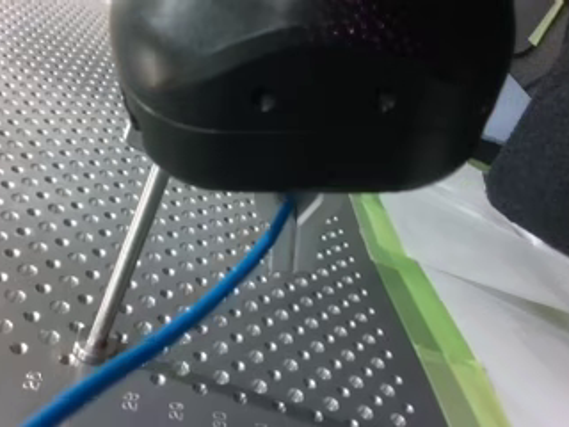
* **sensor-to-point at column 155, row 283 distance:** 29.2 centimetres
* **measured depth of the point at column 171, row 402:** 23.0 centimetres
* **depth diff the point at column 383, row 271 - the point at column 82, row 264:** 14.4 centimetres
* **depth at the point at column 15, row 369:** 21.0 centimetres
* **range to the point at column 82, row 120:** 42.2 centimetres
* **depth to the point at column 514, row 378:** 37.5 centimetres
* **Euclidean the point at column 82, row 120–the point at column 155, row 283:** 19.4 centimetres
